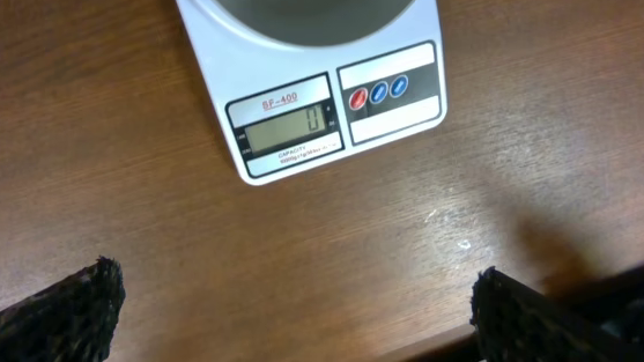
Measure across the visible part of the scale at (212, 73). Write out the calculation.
Actual size: about 15.7 cm
Opposite edges: (199, 65), (443, 58)
Size in pixels = sqrt((443 - 199)^2 + (65 - 58)^2) = 244 px
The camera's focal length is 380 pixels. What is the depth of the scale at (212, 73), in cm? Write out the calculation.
Depth = focal length * actual size / size in pixels = 380 * 15.7 / 244 = 24.5 cm
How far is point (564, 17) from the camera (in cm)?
28.0
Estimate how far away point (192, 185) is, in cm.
26.4
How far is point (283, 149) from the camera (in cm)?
25.0
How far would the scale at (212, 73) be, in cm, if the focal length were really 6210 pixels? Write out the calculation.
Depth = focal length * actual size / size in pixels = 6210 * 15.7 / 244 = 399.6 cm
